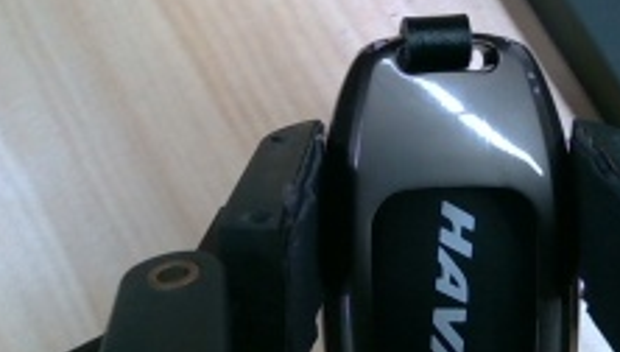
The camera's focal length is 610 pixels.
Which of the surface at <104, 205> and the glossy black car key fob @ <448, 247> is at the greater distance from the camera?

The surface at <104, 205>.

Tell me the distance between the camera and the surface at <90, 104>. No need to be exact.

22 cm.

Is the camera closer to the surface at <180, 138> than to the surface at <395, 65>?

No.

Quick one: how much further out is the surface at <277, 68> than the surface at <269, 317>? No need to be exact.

14 cm.

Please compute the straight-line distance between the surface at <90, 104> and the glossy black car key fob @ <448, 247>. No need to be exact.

16 cm.

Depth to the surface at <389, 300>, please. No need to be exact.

9 cm.

